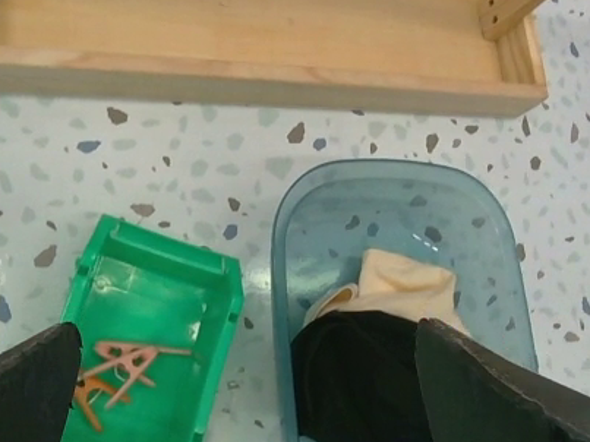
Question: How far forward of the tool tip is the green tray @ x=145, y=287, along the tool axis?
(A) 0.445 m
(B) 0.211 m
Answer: (B) 0.211 m

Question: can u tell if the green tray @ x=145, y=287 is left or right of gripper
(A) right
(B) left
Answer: (B) left

